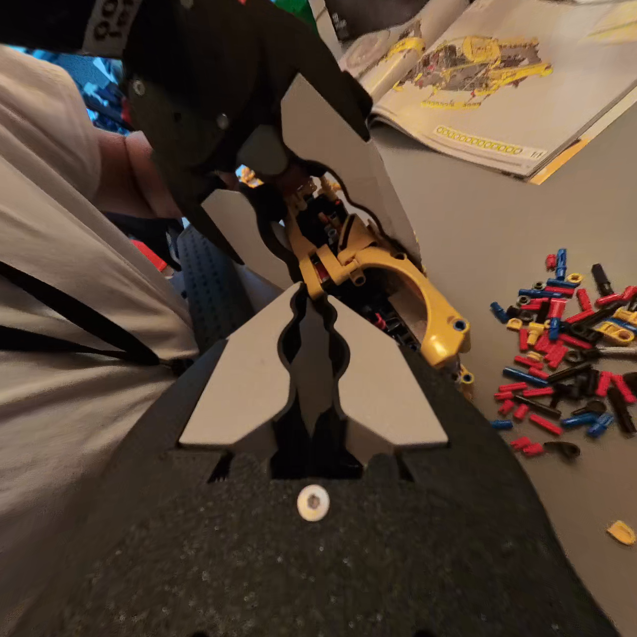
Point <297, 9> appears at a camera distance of 20.4 inches.
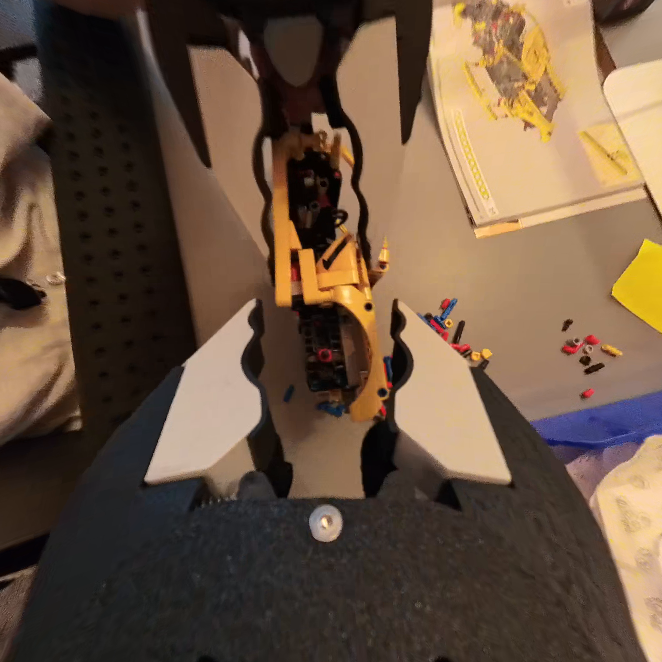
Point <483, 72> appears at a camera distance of 11.7 inches.
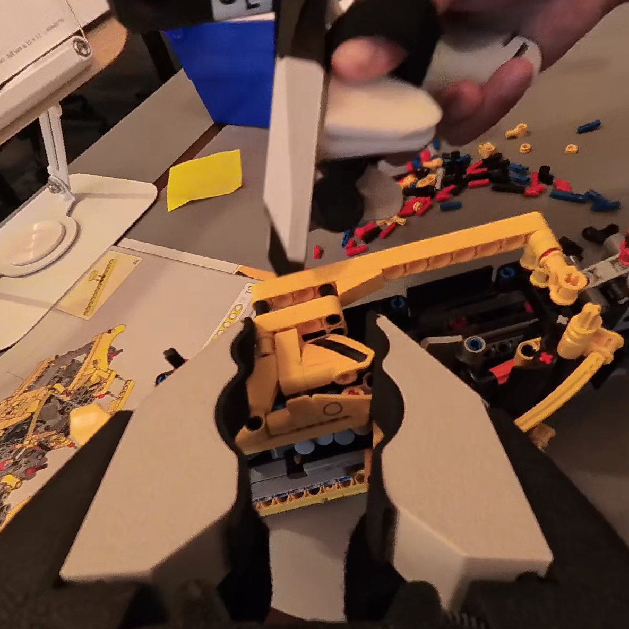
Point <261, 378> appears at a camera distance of 5.2 inches.
